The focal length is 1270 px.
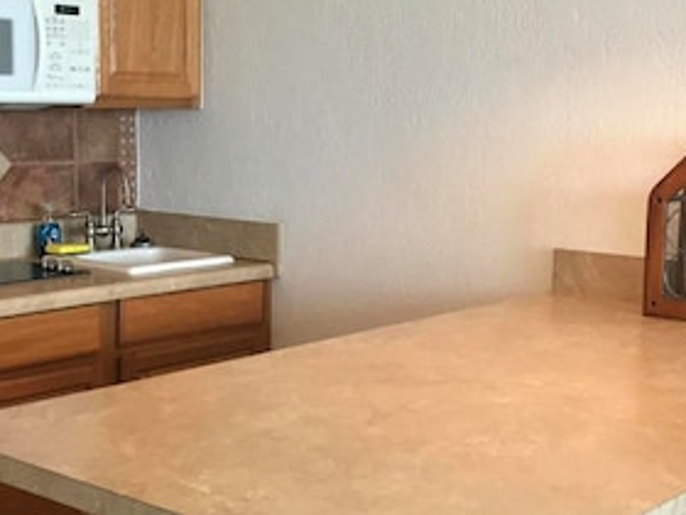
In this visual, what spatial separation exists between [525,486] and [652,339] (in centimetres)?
102

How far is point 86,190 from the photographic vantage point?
383 centimetres

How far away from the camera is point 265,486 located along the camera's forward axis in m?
1.51

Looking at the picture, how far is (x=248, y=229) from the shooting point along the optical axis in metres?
3.68

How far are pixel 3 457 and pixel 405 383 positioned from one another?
70 centimetres

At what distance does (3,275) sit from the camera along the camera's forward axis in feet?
10.8

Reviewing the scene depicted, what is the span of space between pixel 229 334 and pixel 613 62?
51.6 inches

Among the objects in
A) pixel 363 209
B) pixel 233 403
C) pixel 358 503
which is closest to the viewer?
pixel 358 503

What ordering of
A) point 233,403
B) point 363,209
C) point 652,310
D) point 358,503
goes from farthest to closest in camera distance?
point 363,209
point 652,310
point 233,403
point 358,503

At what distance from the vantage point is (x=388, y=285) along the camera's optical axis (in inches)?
133

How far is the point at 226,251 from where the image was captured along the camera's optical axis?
12.3 ft

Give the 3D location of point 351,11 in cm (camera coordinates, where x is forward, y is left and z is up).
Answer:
(338, -2, 65)

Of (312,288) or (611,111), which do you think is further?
(312,288)

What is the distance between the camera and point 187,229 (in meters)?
3.85

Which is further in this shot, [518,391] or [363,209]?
[363,209]

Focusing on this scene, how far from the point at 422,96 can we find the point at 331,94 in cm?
31

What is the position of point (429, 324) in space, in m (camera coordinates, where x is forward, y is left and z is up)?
(2.59, -0.17, -0.14)

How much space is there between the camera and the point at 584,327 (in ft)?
8.51

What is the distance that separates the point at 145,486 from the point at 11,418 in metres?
0.37

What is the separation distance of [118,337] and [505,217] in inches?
40.3

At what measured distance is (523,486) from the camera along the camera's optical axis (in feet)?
5.05

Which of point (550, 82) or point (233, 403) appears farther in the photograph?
point (550, 82)

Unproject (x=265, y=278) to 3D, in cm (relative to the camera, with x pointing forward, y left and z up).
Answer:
(362, 22, -6)
